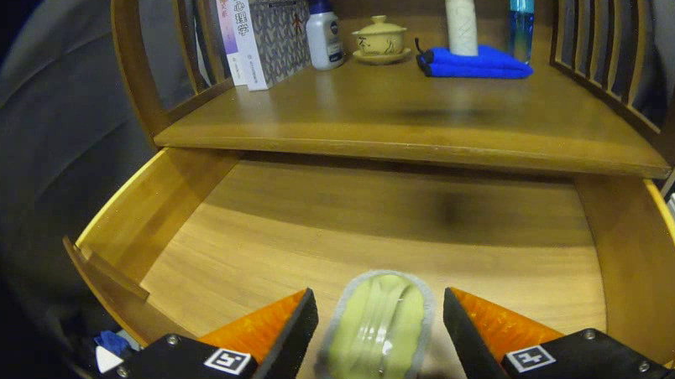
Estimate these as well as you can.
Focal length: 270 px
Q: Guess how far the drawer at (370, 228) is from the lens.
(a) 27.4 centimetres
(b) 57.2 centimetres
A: a
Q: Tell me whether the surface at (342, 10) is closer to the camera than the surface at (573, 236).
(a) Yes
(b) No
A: b
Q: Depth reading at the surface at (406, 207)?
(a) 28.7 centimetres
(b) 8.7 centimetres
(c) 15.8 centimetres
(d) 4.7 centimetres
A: a
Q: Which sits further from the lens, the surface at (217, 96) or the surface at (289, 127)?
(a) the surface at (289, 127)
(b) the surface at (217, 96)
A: b
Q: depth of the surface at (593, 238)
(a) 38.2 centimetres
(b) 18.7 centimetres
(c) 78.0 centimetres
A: b
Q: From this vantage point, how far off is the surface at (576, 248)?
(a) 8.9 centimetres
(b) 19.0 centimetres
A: b
